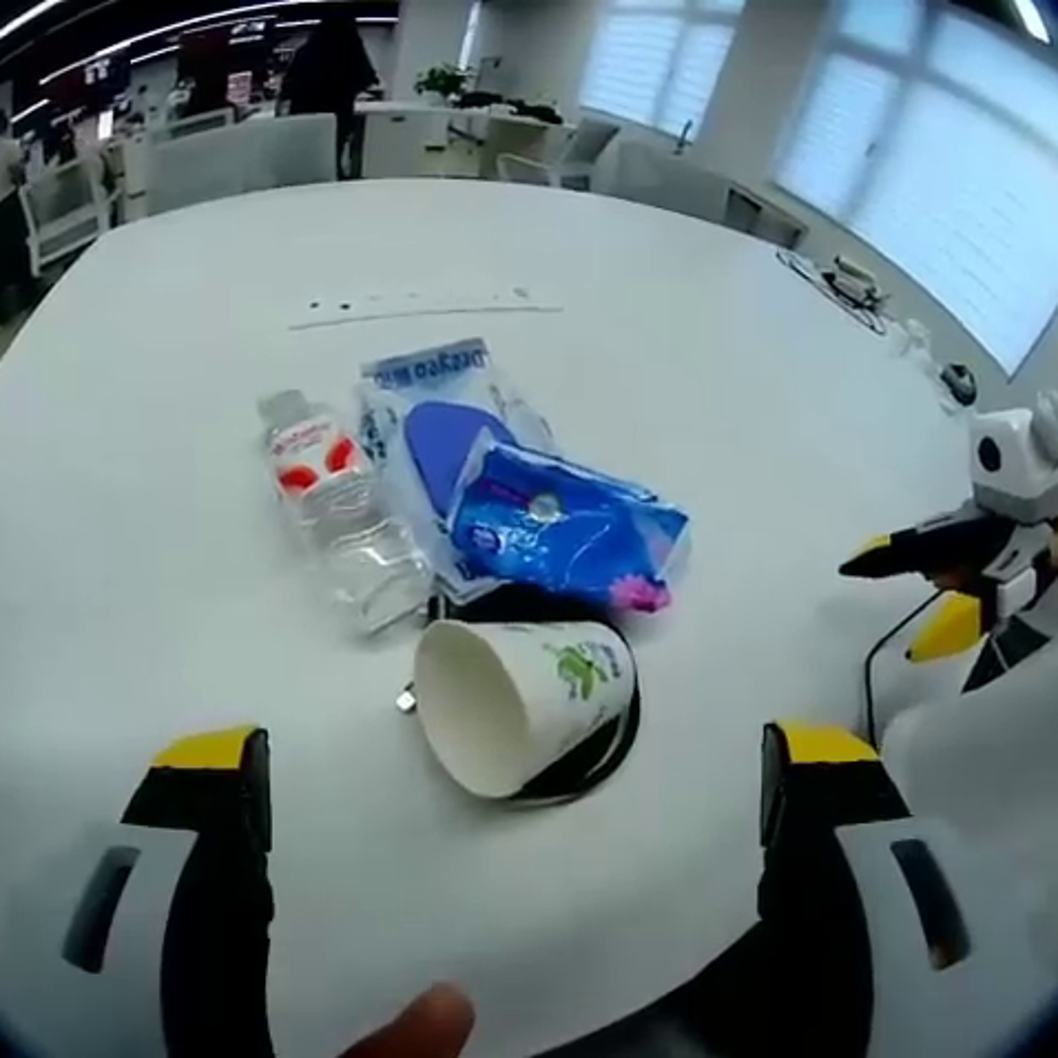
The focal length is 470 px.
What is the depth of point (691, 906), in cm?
17.5
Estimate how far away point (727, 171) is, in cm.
203.6
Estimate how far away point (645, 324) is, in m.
0.509
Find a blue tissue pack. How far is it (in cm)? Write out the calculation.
Location: (543, 521)
Edge pixels: (457, 493), (666, 565)
Apparent size = sqrt((666 - 457)^2 + (565 - 493)^2) = 221 px
Physical size: about 12.8 cm
Distance = focal length * physical size / apparent size = 470 * 12.8 / 221 = 27.2 cm
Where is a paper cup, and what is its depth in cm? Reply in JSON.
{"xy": [514, 696], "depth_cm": 15.1}
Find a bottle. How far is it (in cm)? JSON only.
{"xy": [366, 554], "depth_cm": 22.2}
